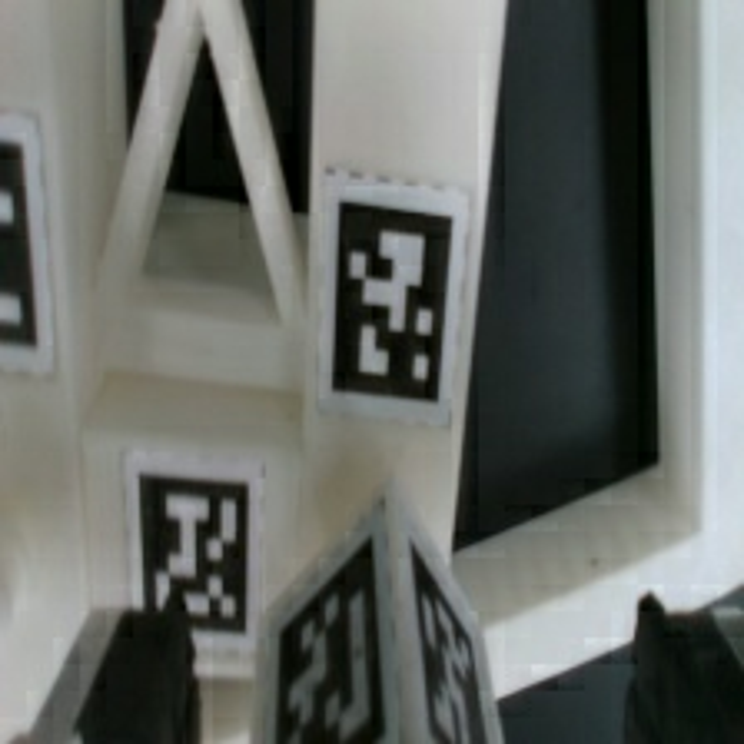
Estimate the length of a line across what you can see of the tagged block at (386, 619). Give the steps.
Physical size ≈ 3.9 cm
Opposite edges: (267, 619), (473, 619)
Size in pixels = 473 − 267 = 206 px
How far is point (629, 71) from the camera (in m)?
0.19
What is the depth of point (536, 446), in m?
0.22
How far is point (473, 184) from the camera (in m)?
0.10
